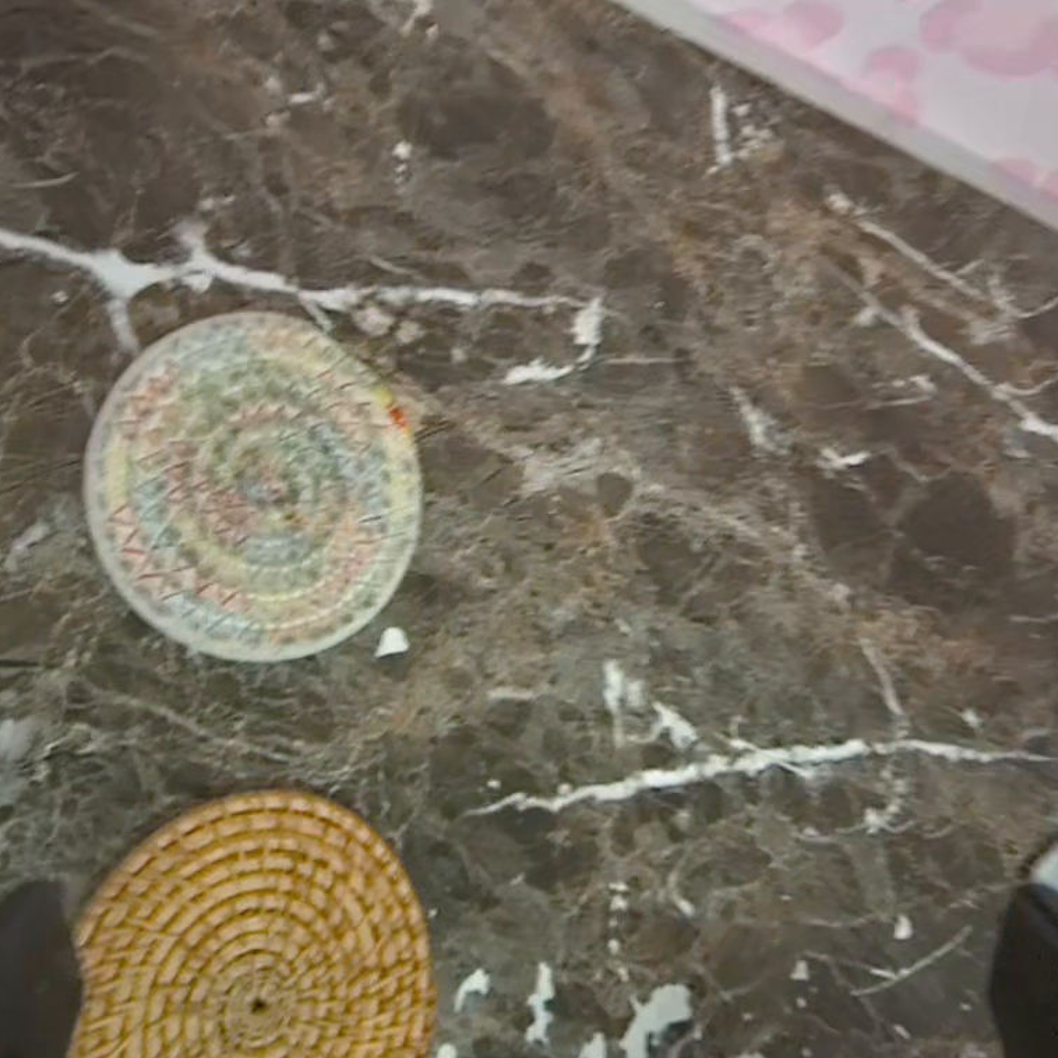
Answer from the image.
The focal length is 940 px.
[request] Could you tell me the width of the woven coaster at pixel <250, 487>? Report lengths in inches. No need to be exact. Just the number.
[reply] 4
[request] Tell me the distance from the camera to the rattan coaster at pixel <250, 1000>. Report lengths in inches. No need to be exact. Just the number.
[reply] 10
